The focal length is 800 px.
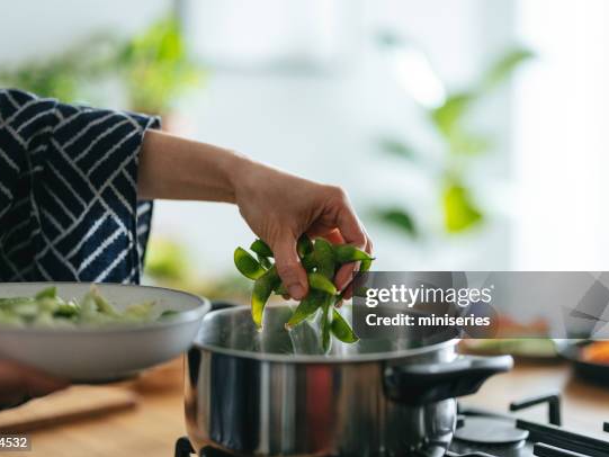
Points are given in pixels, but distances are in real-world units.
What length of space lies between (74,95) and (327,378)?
5.95 feet

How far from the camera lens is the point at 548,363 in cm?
144

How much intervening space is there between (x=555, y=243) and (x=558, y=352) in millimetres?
1793

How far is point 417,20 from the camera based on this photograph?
10.8ft

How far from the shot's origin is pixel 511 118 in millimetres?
3259

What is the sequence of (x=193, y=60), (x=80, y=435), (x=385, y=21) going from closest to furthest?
(x=80, y=435), (x=193, y=60), (x=385, y=21)

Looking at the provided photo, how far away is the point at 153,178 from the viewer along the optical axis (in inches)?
39.8

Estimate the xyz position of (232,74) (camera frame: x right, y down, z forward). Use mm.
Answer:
(-254, -542, 2812)

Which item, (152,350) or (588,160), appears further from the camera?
(588,160)

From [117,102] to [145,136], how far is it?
156cm

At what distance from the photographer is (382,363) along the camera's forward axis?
0.65 meters

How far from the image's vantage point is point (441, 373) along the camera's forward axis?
0.66 metres

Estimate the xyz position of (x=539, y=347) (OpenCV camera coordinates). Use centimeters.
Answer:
(42, 21, 145)

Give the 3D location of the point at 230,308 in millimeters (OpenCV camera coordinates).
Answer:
(-80, 87, 857)

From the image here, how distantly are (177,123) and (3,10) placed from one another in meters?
0.60

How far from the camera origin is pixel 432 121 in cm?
278

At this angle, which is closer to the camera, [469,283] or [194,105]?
[469,283]

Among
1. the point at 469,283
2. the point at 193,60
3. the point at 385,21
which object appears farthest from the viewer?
the point at 385,21

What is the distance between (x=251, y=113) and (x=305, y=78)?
0.91 feet

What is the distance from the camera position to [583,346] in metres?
1.41

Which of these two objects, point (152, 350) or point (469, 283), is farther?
point (469, 283)

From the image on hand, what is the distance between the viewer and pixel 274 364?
0.64 meters

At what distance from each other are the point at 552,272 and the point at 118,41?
1.78 m
